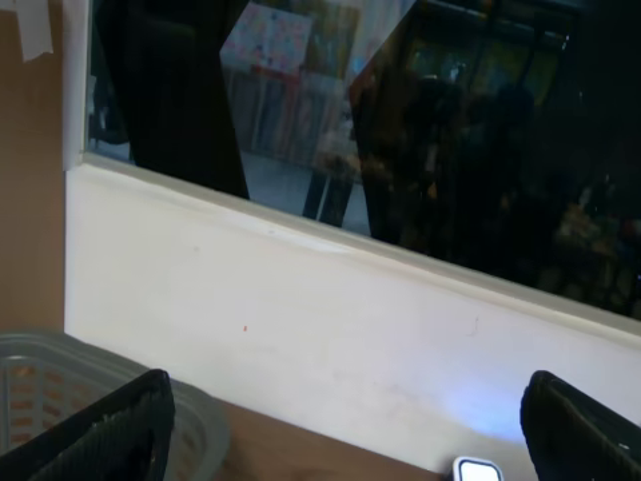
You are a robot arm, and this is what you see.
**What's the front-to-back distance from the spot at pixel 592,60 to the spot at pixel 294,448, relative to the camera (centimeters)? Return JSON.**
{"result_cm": 21.0}

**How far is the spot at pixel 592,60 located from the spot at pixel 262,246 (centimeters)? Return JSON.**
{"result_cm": 53.7}

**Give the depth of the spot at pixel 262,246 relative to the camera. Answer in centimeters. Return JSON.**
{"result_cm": 69.7}

